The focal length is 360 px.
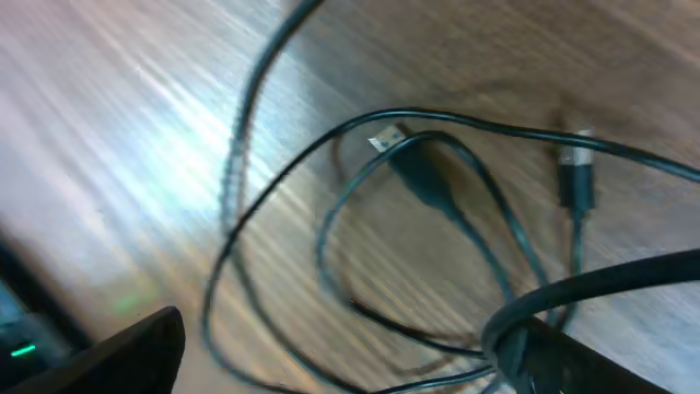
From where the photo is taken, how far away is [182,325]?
0.096 metres

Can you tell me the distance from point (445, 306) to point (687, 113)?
11.5 cm

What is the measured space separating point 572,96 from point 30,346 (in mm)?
366

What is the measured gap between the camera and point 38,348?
10.07 inches

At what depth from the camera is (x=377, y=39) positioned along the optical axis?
15.2 centimetres

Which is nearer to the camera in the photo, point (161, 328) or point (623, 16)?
point (161, 328)

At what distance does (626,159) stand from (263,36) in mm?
162

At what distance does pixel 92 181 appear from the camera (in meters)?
0.241

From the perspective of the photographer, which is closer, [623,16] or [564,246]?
[623,16]

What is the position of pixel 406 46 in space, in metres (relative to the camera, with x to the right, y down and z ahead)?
(0.025, -0.063, 0.148)

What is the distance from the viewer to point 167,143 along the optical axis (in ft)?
0.682

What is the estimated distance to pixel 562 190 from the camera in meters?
0.135

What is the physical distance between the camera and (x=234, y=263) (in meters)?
0.207

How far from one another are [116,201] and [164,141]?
0.064 metres

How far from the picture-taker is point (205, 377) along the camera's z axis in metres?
0.238

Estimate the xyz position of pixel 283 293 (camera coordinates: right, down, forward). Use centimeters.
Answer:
(-3.5, 5.5, 19.8)

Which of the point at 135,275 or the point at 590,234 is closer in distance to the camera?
the point at 590,234

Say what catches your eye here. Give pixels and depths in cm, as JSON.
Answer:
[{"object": "black plug", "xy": [421, 174], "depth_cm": 15.4}]
